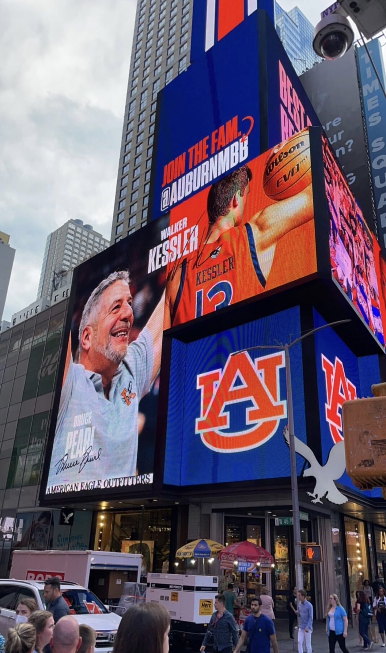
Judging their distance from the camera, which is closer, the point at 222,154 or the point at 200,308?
the point at 200,308

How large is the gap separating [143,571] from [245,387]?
1223cm

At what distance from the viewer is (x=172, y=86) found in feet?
137

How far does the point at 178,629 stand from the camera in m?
16.4

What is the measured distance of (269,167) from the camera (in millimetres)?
27656

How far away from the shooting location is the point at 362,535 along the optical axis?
104ft

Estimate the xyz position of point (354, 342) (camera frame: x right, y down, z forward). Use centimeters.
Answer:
(923, 90, 3016)

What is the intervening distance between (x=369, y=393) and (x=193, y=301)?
11950 mm

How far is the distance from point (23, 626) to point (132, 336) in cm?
2622

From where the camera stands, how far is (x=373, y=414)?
2293mm

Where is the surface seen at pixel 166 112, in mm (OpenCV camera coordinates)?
(-2110, -16755, 41344)

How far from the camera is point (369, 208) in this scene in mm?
45312

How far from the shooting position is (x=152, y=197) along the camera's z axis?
38.7 meters

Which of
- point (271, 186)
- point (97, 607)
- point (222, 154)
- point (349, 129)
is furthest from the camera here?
point (349, 129)

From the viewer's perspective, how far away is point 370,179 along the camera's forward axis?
46.2 meters

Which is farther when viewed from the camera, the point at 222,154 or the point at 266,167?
the point at 222,154

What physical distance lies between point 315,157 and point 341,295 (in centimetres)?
716

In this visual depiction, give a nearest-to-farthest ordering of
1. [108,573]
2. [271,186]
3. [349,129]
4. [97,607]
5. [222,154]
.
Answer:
[97,607] → [108,573] → [271,186] → [222,154] → [349,129]

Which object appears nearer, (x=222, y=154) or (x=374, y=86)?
(x=222, y=154)

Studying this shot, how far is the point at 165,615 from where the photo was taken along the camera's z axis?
315cm

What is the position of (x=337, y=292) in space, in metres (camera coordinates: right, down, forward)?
(6.70, -1.57, 24.53)

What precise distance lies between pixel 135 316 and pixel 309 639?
1991cm

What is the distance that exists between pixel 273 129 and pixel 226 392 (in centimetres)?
1686
